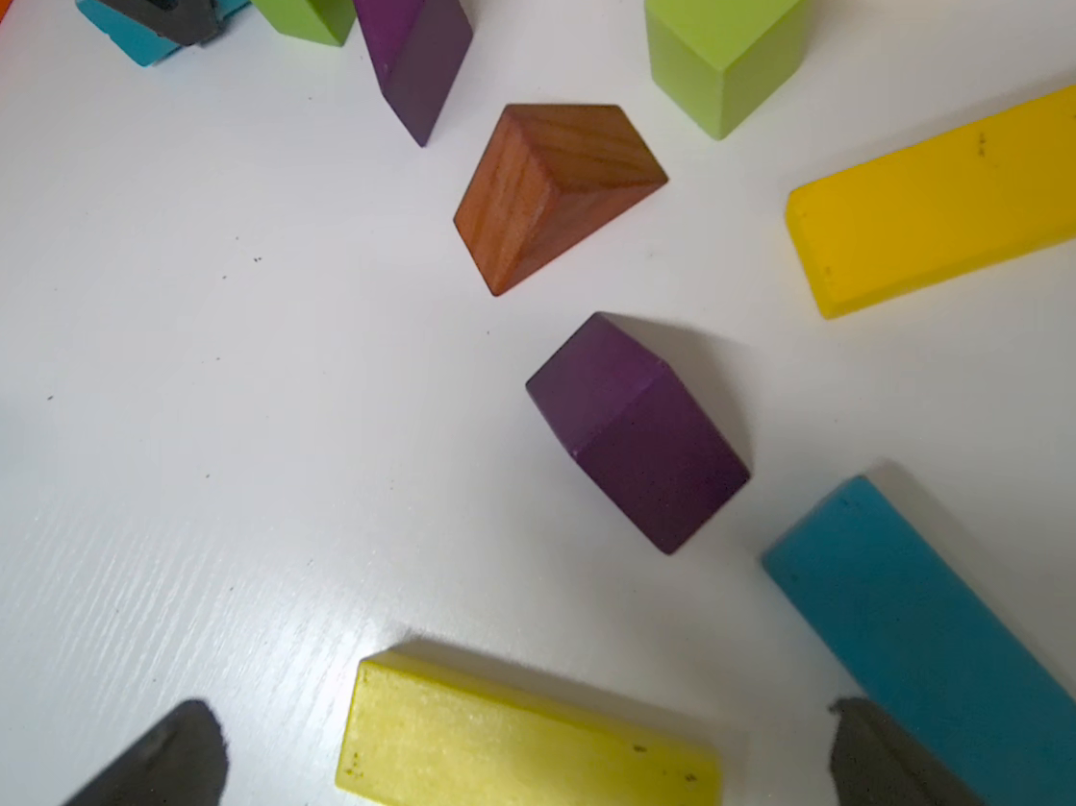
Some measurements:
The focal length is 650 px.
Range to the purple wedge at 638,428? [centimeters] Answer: That's 14.8 centimeters.
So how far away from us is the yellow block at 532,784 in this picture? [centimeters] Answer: Roughly 14.8 centimeters from the viewpoint.
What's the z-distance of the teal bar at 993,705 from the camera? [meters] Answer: Roughly 0.131 meters.
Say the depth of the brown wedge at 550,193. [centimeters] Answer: Somewhere near 16.1 centimeters.
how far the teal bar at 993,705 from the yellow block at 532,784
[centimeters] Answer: It comes to 9.8 centimeters.
